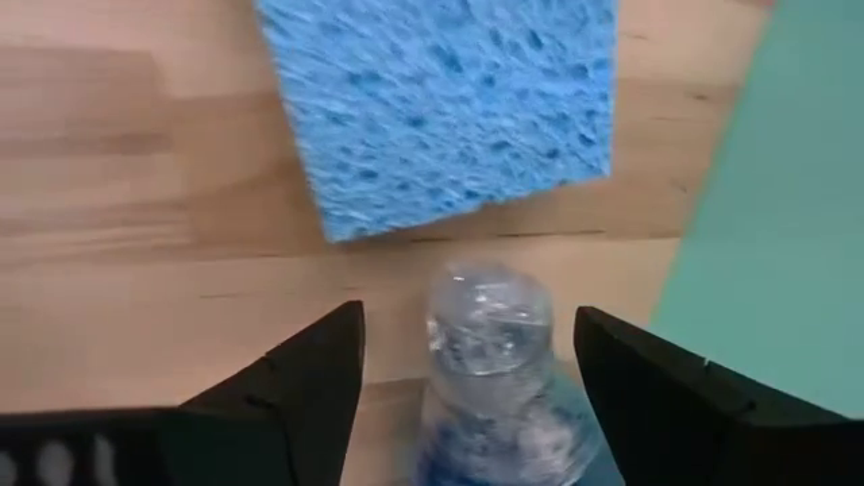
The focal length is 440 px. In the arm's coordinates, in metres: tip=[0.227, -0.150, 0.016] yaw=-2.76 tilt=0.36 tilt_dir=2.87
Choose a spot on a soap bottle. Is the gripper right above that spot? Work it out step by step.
Soap bottle: at (489, 354)
Spot straight below the gripper: (476, 323)
Gap right in the image ≈ 0.001 m
Gap up in the image ≈ -0.004 m
Image right, in the arm's axes = (cos(yaw), sin(yaw)) = (cos(-2.76), sin(-2.76)) = (-0.928, -0.372)
Image up, in the arm's axes = (-sin(yaw), cos(yaw)) = (0.372, -0.928)
Move = gap right × image right + gap up × image up = 0.001 × (-0.928, -0.372) + (-0.004) × (0.372, -0.928) = (-0.002, 0.003) m
Target = tip + move = (0.227, -0.150) + (-0.002, 0.003) = (0.225, -0.147) m
Distance to move = √((-0.002)² + 0.003²) = 0.004 m
Lined up (within 0.02 m)? 0.004 < 0.02, so yes
